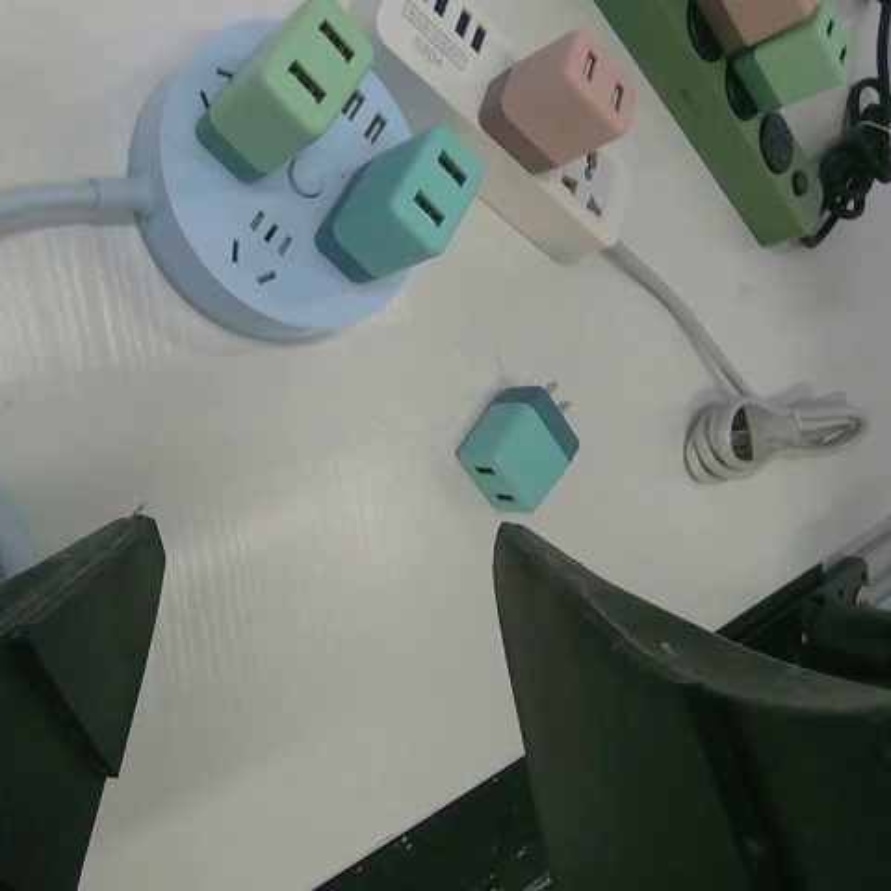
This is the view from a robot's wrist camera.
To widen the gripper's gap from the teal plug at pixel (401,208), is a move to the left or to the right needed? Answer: Left.
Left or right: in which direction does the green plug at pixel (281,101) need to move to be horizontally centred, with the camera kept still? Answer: Right.
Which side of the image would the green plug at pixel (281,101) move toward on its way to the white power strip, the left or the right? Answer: Right.
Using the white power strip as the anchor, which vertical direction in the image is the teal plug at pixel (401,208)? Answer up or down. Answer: Down.
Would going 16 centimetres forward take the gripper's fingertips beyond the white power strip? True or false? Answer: False.
